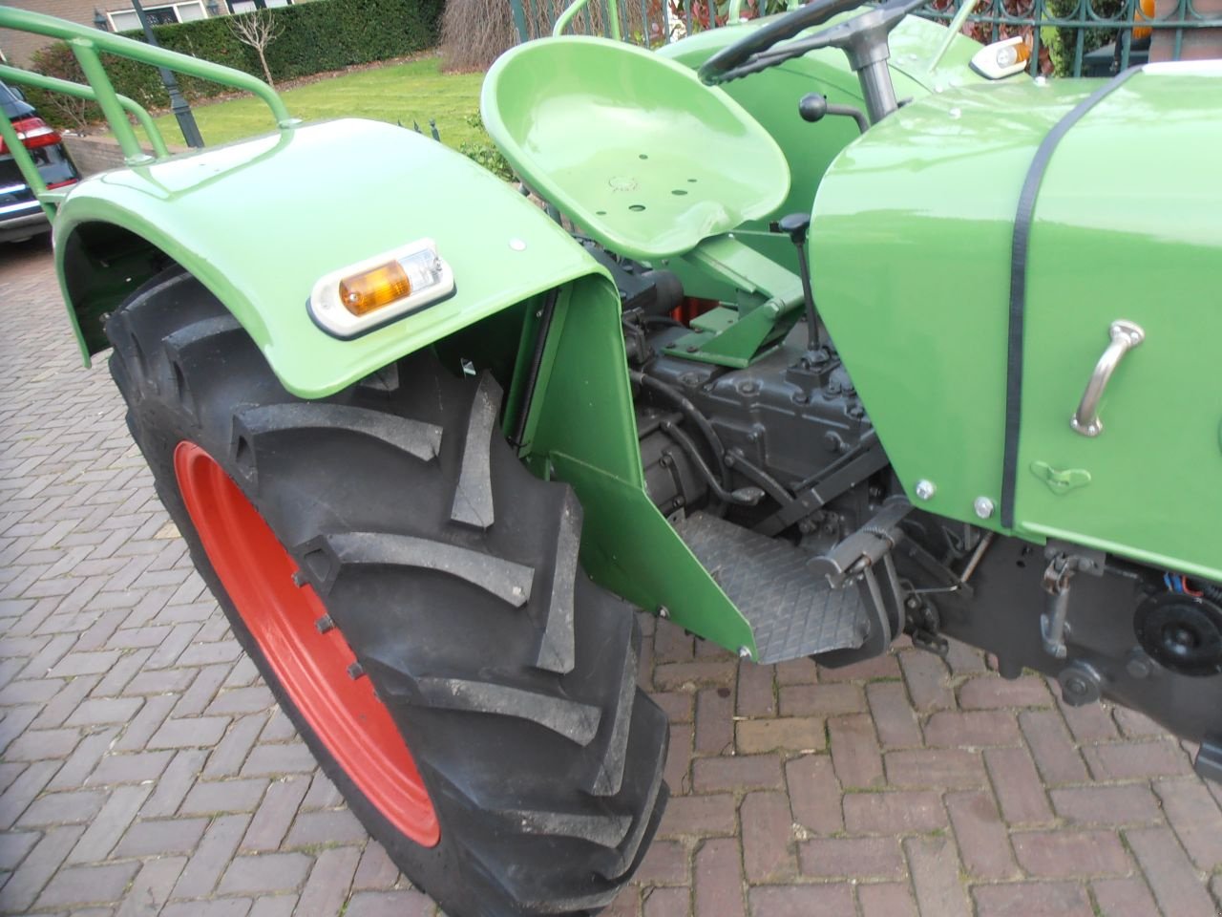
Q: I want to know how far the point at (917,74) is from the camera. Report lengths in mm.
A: 1787
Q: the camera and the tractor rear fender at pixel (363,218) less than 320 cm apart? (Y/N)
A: Y
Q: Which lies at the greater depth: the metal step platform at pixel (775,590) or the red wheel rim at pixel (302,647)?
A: red wheel rim
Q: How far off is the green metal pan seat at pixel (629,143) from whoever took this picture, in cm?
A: 170.7
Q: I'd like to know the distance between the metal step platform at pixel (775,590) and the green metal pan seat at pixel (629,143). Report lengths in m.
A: 0.678
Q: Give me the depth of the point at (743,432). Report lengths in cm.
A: 157.9
